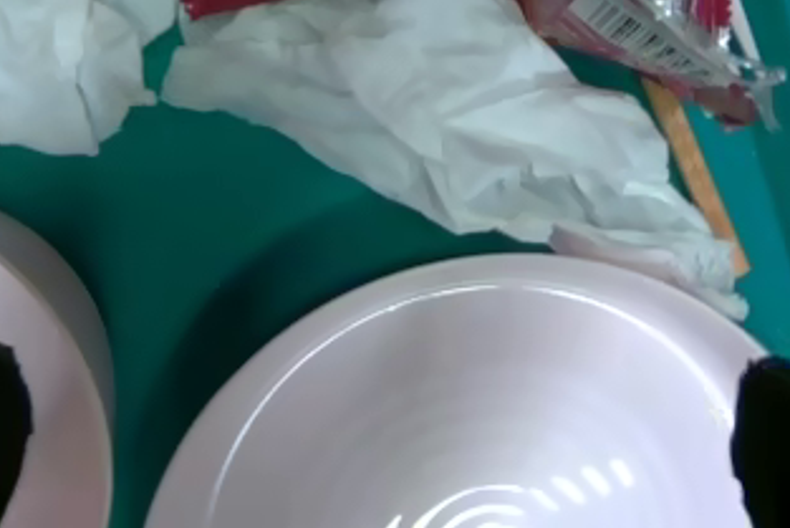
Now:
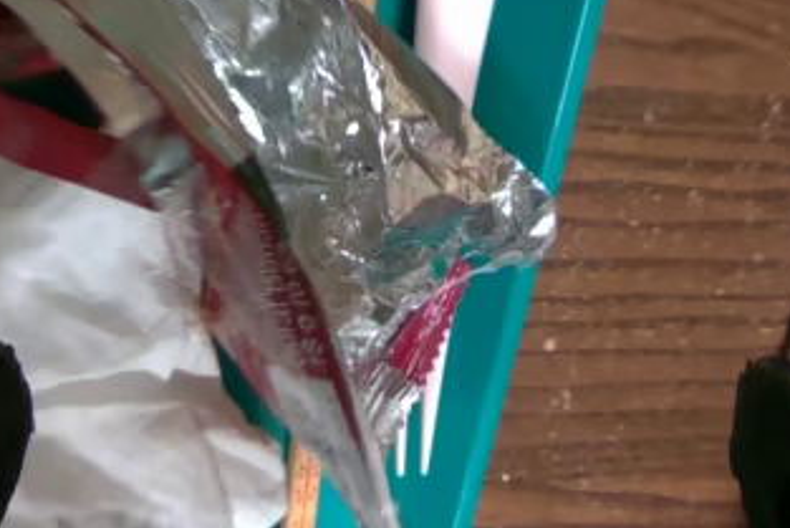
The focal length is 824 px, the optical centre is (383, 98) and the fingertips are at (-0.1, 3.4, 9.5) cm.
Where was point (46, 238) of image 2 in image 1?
[415, 19]
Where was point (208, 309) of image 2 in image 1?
[533, 21]
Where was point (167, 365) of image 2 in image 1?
[527, 70]
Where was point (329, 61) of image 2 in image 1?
out of view
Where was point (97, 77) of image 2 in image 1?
out of view
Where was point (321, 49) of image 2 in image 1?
out of view
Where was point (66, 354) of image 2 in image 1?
[460, 78]
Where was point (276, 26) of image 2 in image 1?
out of view
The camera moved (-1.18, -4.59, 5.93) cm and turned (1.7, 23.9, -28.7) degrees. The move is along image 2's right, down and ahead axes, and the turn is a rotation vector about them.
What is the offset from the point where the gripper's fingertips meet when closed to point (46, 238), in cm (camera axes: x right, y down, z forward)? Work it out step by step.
Same point in image 1: (415, 19)
Lens distortion: small
Corrected for the turn = (415, 19) rotated by (-1.7, -23.9, 28.7) degrees = (103, -24)
Disparity in y = -24 - 238 = -262 px
Pixels from centre = -24 - 98 = -122 px
Depth = (focal length * move down - pixels from centre * move ahead) / disparity = (824 * (-4.59) - (-122) * 5.93) / (-262) = (-3782.16 - (-723.46)) / (-262) = -3058.7 / (-262) = 11.7 cm
Right of the camera = (x - centre x) * depth / focal length = (46 - 383) * 11.7 / 824 = -4.8 cm
Down from the camera = (y - centre y) * depth / focal length = (238 - 98) * 11.7 / 824 = 2.0 cm
From the fingertips = (right, down, depth) - fingertips = (-4.8, 2.0, 11.7) - (-0.1, 3.4, 9.5) = (-4.7, -1.4, 2.2) cm
Is that point where the fingertips would close? no
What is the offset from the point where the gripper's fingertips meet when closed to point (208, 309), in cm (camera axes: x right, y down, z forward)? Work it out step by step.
Same point in image 1: (533, 21)
Lens distortion: small
Corrected for the turn = (533, 21) rotated by (-1.7, -23.9, 28.7) degrees = (211, 41)
Disparity in y = 41 - 309 = -268 px
Pixels from centre = 41 - 98 = -57 px
Depth = (focal length * move down - pixels from centre * move ahead) / disparity = (824 * (-4.59) - (-57) * 5.93) / (-268) = (-3782.16 - (-338.01)) / (-268) = -3444.15 / (-268) = 12.9 cm
Right of the camera = (x - centre x) * depth / focal length = (208 - 383) * 12.9 / 824 = -2.7 cm
Down from the camera = (y - centre y) * depth / focal length = (309 - 98) * 12.9 / 824 = 3.3 cm
From the fingertips = (right, down, depth) - fingertips = (-2.7, 3.3, 12.9) - (-0.1, 3.4, 9.5) = (-2.6, -0.1, 3.4) cm
Is that point where the fingertips would close? no
